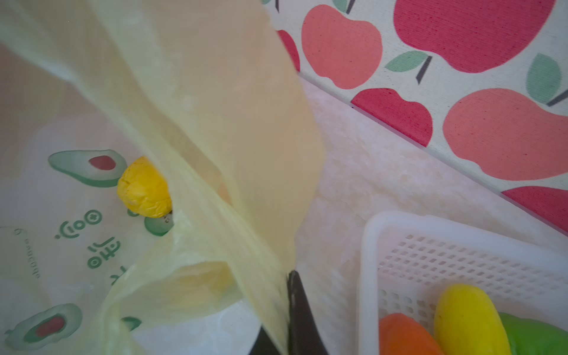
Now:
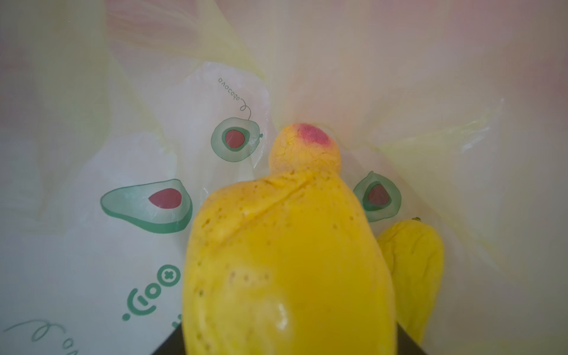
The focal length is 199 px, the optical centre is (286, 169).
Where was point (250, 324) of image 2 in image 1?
moved
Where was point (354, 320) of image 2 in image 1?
moved
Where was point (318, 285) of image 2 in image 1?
moved
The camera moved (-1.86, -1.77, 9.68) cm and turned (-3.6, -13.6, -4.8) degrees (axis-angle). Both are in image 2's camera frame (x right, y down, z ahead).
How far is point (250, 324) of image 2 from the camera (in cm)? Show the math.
Match in image 1: it moved, so can't triangulate
Depth ≈ 5.5 cm
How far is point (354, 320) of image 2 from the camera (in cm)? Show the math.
Match in image 1: it moved, so can't triangulate
Depth ≈ 5.9 cm
